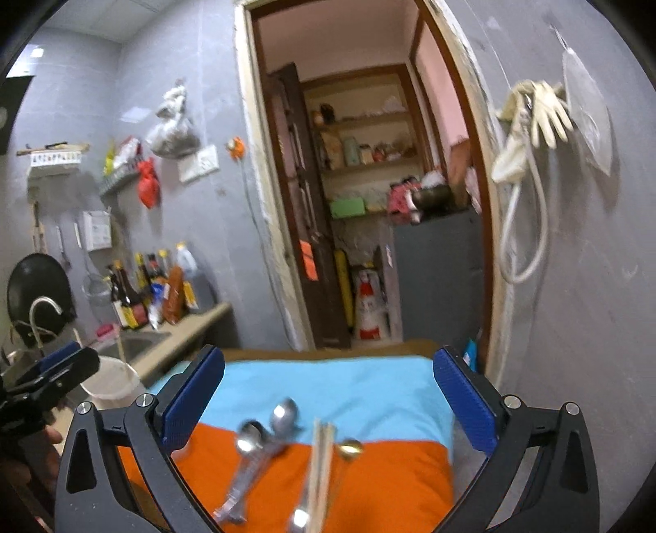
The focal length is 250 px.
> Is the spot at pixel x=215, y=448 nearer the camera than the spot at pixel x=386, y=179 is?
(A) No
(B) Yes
(B) Yes
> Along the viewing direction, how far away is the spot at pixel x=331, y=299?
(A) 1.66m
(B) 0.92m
(A) 1.66m
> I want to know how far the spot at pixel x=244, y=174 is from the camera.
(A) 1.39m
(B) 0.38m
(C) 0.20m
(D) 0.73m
(D) 0.73m
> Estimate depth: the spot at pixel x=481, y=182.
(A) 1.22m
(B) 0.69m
(B) 0.69m
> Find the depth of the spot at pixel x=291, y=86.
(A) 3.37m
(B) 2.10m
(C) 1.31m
(C) 1.31m
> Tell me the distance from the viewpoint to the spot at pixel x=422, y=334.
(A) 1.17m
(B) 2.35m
(A) 1.17m
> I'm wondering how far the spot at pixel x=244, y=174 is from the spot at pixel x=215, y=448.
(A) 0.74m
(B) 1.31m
(A) 0.74m
